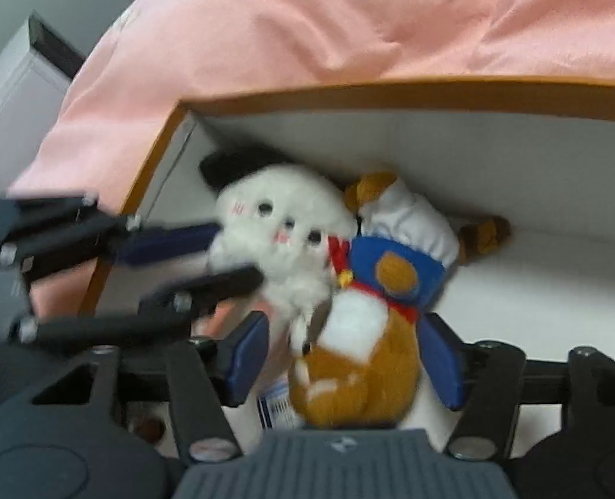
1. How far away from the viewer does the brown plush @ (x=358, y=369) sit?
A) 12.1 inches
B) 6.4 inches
B)
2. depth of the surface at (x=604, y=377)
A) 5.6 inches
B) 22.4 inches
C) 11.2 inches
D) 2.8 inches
D)
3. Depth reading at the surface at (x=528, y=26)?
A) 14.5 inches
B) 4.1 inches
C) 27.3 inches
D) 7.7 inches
D)
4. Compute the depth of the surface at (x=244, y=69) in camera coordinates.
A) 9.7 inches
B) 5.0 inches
A)
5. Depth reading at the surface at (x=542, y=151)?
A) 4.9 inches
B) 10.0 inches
A)
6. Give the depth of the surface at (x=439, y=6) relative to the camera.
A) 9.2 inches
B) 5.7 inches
A)
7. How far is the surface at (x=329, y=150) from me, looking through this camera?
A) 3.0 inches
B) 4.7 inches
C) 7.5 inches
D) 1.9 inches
C)
